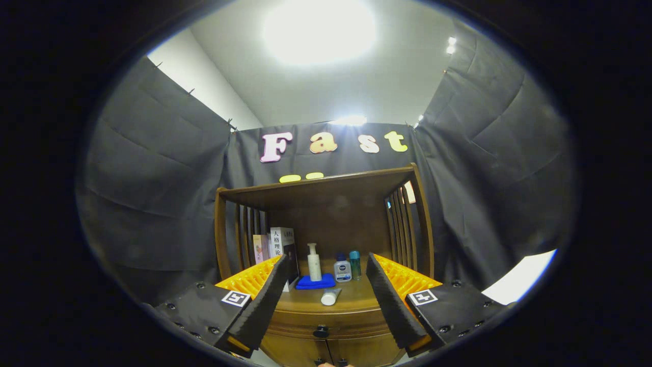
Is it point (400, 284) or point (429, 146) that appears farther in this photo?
point (429, 146)

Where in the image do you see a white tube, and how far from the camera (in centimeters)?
(330,296), 34.6 centimeters

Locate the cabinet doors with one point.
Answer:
[335, 351]

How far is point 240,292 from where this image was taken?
6.6 centimetres

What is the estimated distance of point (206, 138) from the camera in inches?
39.80

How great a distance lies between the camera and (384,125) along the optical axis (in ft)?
5.310

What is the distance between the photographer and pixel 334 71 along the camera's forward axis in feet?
5.724

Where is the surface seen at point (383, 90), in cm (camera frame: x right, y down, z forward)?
(84.5, -179.2, 208.1)

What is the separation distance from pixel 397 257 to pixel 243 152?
4.605ft

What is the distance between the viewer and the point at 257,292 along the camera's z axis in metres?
0.076

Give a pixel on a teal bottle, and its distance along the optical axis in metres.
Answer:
(355, 264), 0.550 metres

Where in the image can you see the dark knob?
[321,332]

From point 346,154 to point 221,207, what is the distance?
1.161 meters

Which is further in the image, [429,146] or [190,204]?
[429,146]

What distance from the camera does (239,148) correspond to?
1.277m

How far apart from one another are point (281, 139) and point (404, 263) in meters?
1.433

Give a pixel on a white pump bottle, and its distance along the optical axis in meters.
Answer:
(314, 262), 0.557 meters

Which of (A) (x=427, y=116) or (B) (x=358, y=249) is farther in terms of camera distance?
(A) (x=427, y=116)

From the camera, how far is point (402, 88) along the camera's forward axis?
1.973 m

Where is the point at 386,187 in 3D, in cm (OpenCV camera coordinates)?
(18.8, -1.0, 53.5)

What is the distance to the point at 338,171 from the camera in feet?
4.309

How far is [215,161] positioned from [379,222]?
4.136ft

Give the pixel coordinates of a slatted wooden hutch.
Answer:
(326,204)
